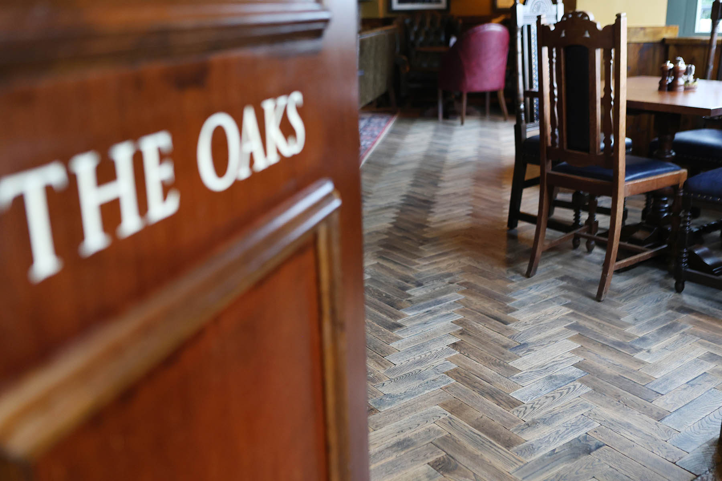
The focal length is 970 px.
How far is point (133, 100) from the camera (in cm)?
165.3
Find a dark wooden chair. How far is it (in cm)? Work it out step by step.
Location: (587, 130)
Edge pixels: (576, 11), (602, 299)
Apparent span = √((602 − 576)² + (299 − 11)²) = 289 px
Real span ≈ 108.3 cm
Distance from the camera = focal length × real span ÷ apparent span = 970 × 108.3 ÷ 289 = 363.5 cm
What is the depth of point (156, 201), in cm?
168.8
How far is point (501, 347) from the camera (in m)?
3.35
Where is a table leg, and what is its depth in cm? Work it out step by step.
Location: (657, 197)
Edge pixels: (647, 245), (671, 114)
Apparent span = √((671 − 647)² + (245 − 114)²) = 133 px
Real span ≈ 56.2 cm
Distance from the camera = focal length × real span ÷ apparent span = 970 × 56.2 ÷ 133 = 409.9 cm
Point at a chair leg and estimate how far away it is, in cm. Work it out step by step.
Location: (611, 247)
Edge pixels: (600, 301), (620, 195)
Apparent span = √((620 − 600)² + (301 − 195)²) = 108 px
Real span ≈ 40.7 cm
Distance from the camera = focal length × real span ÷ apparent span = 970 × 40.7 ÷ 108 = 365.5 cm
